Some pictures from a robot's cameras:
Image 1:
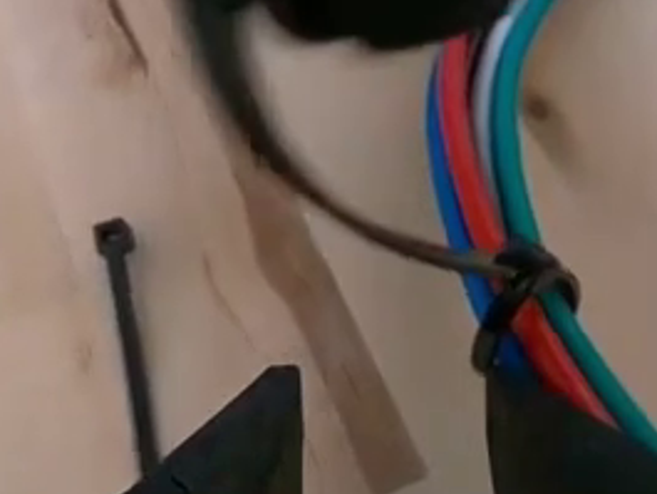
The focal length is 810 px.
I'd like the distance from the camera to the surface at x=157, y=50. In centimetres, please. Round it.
18 cm
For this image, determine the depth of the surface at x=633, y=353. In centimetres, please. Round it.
14 cm
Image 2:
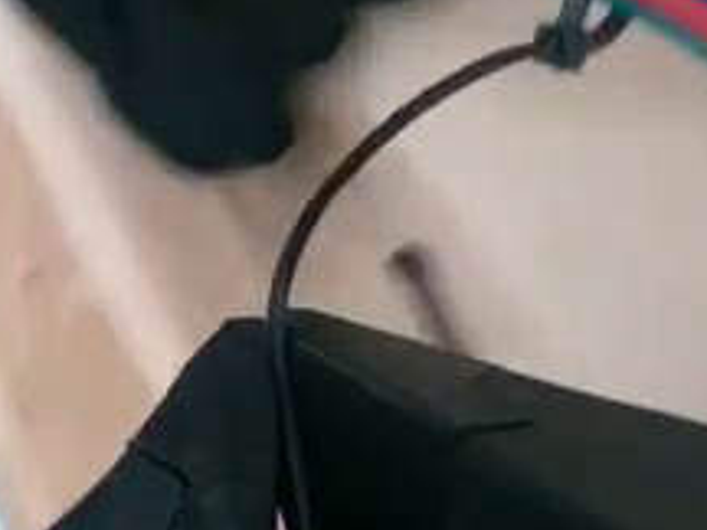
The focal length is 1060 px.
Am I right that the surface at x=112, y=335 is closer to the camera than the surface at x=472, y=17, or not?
Nope
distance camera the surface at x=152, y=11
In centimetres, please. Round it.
26 cm
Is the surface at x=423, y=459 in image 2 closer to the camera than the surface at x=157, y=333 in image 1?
Yep
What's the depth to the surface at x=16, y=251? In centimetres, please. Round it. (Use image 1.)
16 cm
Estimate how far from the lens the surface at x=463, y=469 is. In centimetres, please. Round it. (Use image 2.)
6 cm
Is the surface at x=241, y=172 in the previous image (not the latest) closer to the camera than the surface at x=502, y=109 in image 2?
Yep
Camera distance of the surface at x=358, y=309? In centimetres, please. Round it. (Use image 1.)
14 cm
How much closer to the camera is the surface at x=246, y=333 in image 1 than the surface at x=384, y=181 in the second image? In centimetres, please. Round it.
9 cm
